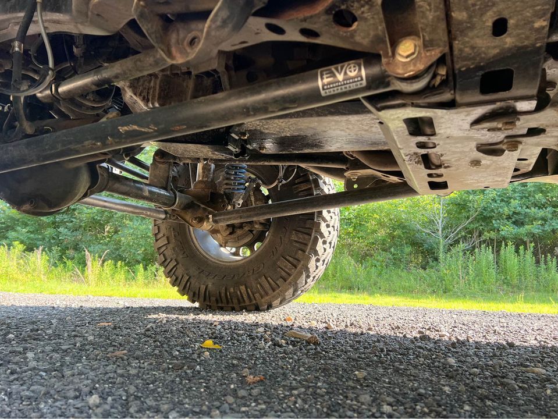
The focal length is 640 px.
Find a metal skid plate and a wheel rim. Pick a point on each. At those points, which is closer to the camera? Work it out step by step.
Metal skid plate: pixel (456, 147), depth ≈ 150.6 cm
Wheel rim: pixel (230, 252), depth ≈ 302.6 cm
Depths: 150.6 < 302.6
Closer: metal skid plate
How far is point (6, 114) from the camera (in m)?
1.948
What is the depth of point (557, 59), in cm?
134.0
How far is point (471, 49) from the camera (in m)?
1.297
